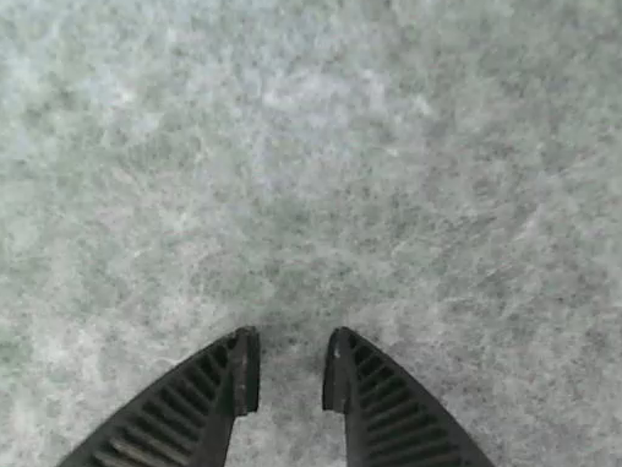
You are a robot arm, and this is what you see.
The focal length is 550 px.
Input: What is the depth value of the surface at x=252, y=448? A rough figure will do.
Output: 13cm from the camera.
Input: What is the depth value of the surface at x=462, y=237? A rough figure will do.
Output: 12cm from the camera.
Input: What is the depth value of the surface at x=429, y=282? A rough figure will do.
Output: 12cm from the camera.
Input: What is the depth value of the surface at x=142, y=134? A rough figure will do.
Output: 11cm from the camera.
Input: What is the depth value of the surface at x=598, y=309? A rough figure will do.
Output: 13cm from the camera.
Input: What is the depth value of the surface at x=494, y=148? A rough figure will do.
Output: 12cm from the camera.
